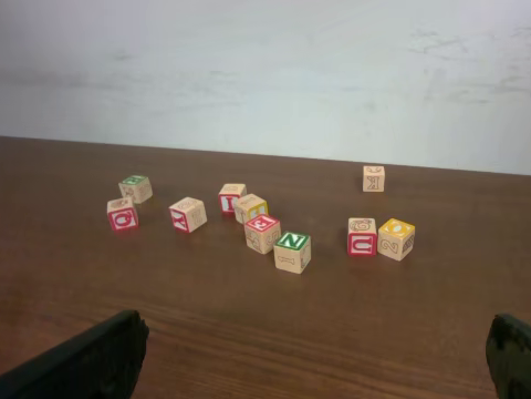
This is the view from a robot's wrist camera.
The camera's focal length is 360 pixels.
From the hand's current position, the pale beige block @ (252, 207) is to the left.
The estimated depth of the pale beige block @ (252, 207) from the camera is 44.4cm.
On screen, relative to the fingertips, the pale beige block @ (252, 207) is higher.
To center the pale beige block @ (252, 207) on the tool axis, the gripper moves 7.8cm to the left and 12.4cm down.
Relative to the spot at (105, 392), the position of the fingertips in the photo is higher.
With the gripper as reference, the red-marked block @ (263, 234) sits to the left.
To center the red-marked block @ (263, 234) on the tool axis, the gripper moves 5.8cm to the left and 13.0cm down.
